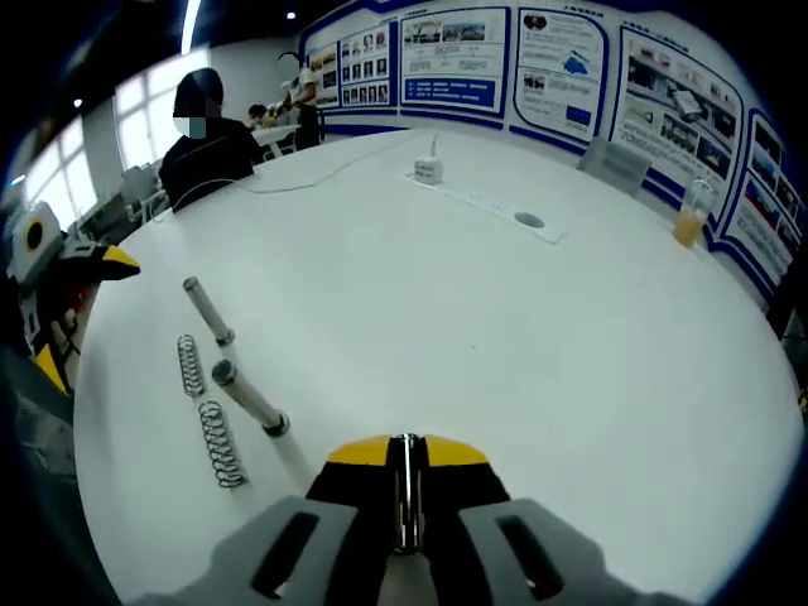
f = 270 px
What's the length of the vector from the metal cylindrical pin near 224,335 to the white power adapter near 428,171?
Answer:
about 0.335 m
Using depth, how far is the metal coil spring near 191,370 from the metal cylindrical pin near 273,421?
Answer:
about 0.087 m
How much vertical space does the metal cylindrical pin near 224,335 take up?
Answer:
about 0.057 m
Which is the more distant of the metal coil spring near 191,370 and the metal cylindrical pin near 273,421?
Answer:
the metal coil spring
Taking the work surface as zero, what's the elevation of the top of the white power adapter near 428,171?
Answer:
about 0.039 m
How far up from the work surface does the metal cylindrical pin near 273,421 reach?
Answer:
about 0.057 m
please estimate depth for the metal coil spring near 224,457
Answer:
about 0.105 m
